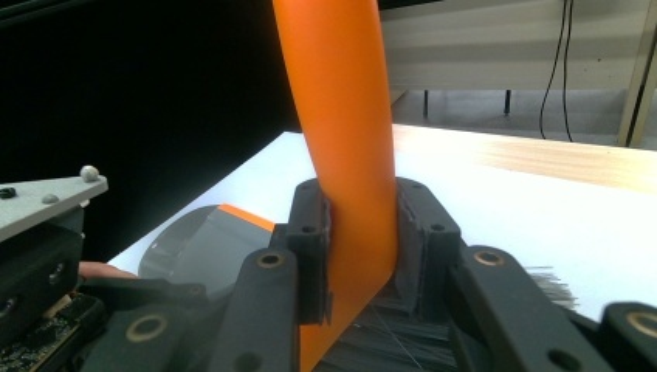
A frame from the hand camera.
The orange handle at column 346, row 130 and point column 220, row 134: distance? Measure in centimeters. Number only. 102.6
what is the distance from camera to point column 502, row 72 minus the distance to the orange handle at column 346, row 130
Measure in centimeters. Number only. 123.9
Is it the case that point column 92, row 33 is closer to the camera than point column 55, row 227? no
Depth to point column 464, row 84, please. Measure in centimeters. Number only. 143.2
